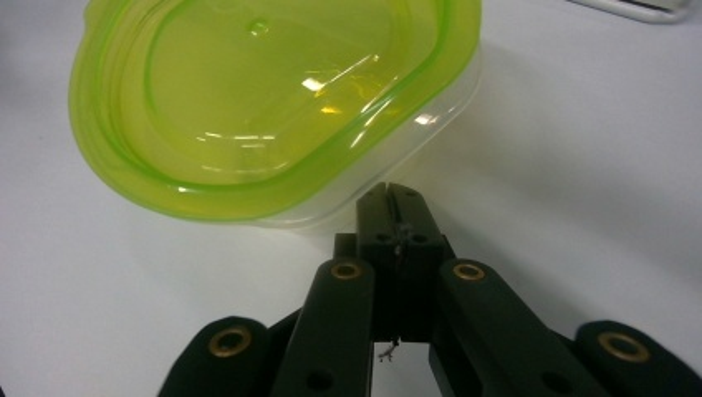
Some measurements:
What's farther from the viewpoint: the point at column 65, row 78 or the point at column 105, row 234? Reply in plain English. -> The point at column 65, row 78 is deeper.
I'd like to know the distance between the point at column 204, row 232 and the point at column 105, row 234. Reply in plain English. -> I get 4.9 centimeters.
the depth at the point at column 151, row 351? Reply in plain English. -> Around 12.5 centimeters.
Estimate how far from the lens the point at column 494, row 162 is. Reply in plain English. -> About 12.5 centimeters.
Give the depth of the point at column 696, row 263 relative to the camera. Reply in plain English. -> The point at column 696, row 263 sits about 10.0 centimeters away.
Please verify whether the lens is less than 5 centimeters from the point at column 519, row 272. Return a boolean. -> False
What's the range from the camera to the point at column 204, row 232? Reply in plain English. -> About 13.8 centimeters from the camera.
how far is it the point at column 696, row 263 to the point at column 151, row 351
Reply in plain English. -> Straight line: 17.2 centimeters.
